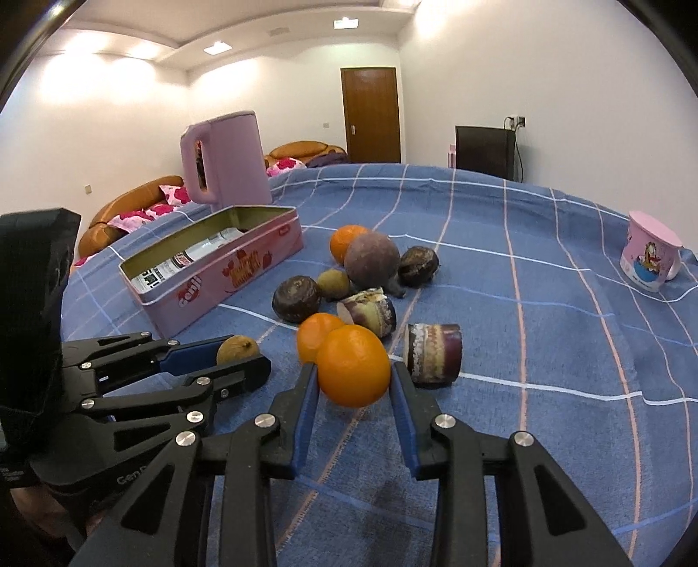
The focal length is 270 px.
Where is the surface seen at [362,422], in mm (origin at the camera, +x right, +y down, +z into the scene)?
(6, 63, 129)

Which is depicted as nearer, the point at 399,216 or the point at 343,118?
the point at 399,216

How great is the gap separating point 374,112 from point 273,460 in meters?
4.661

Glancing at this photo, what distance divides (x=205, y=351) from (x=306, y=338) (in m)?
0.067

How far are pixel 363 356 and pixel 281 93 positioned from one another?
15.269 ft

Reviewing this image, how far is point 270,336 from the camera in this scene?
188 mm

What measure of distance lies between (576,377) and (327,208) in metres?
0.422

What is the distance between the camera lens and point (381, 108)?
3509 millimetres

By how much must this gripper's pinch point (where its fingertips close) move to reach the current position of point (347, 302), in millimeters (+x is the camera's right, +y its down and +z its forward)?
(-4, -35, 37)

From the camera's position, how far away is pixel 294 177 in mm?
542

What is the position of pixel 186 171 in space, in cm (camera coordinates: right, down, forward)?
(-30.0, -23.5, 37.9)

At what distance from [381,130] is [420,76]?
4.387 ft

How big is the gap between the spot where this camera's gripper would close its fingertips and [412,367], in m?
0.030

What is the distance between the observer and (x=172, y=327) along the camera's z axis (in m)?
0.194

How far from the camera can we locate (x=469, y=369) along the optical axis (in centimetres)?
15.0

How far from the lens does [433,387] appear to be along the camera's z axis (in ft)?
0.467

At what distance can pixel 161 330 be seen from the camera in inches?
7.39

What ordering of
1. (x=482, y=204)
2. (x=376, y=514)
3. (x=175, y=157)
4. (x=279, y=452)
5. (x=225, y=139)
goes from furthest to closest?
(x=175, y=157)
(x=225, y=139)
(x=482, y=204)
(x=376, y=514)
(x=279, y=452)

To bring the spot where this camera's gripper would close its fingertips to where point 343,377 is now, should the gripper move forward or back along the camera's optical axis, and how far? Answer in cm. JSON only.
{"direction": "back", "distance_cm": 2.3}

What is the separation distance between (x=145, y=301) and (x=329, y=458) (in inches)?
7.22

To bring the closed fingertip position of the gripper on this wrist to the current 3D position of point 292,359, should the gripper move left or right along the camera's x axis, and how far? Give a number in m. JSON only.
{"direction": "left", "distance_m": 0.040}

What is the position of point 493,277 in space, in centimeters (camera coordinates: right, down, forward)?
(13.7, -2.2, 23.3)

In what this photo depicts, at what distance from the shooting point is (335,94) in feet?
10.881

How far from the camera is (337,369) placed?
4.26 inches

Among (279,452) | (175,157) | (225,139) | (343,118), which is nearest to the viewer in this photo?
(279,452)

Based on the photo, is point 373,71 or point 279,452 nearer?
point 279,452

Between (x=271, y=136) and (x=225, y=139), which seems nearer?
(x=225, y=139)
